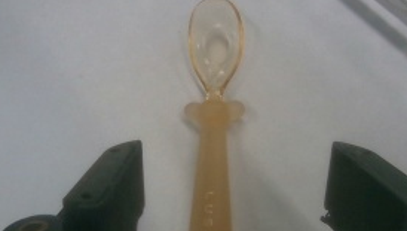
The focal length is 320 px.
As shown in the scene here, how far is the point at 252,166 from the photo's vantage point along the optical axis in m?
0.146

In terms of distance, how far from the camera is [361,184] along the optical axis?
0.263ft

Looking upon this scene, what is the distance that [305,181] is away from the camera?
0.464 ft

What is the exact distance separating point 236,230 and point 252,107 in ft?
0.189

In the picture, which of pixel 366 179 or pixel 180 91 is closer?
pixel 366 179

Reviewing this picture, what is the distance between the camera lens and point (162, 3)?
184mm

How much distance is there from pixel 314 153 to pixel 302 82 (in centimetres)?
3.5

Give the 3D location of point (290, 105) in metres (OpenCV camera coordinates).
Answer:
(0.042, -0.005, 0.155)

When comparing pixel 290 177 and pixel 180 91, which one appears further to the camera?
pixel 180 91

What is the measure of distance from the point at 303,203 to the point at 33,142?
0.441ft

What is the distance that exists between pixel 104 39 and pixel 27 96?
0.166 feet

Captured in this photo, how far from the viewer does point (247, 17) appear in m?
0.175

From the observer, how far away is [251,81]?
16.1cm

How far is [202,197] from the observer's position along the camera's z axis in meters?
0.130

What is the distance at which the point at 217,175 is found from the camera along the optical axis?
135 millimetres

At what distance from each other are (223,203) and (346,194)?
0.178ft

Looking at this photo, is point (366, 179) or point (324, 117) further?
point (324, 117)

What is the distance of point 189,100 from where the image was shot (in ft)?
0.529

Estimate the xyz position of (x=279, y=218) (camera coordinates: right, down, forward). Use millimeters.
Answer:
(33, 45, 137)

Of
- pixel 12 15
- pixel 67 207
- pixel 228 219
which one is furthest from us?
pixel 12 15

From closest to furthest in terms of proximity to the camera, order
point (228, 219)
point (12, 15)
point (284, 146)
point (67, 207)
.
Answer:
point (67, 207) → point (228, 219) → point (284, 146) → point (12, 15)

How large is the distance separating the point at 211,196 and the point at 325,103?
0.233 ft

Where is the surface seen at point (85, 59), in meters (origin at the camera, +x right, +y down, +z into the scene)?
(-0.063, -0.030, 0.176)
